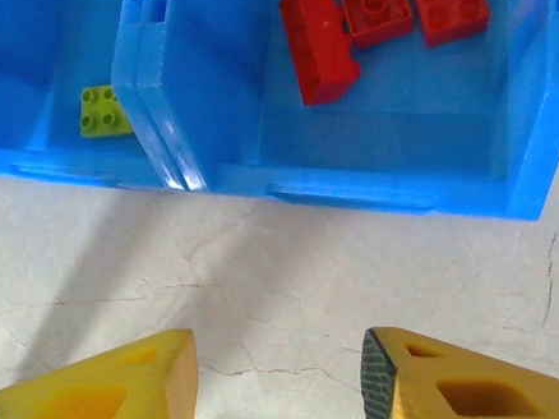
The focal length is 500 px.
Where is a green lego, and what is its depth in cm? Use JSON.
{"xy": [104, 119], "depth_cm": 31.1}
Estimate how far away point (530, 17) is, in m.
0.181
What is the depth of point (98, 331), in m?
0.309
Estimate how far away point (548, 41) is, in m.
0.151
